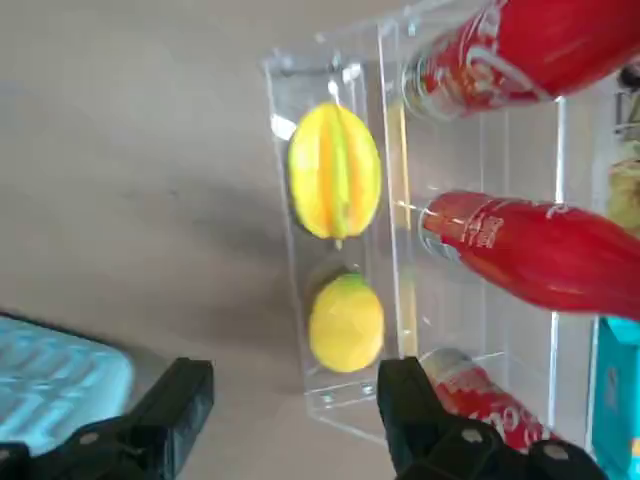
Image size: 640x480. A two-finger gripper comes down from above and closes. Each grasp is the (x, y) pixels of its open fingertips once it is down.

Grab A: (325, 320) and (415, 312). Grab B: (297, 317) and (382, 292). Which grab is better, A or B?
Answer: B

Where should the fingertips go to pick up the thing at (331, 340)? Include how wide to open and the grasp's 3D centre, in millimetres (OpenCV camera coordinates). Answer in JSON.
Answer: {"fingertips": [[298, 345], [385, 292]], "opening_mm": 90, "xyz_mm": [17, 66, 343]}

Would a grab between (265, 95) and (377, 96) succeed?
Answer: No

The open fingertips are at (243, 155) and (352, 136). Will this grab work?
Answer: No

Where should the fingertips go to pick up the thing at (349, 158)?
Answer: [[277, 178], [389, 167]]

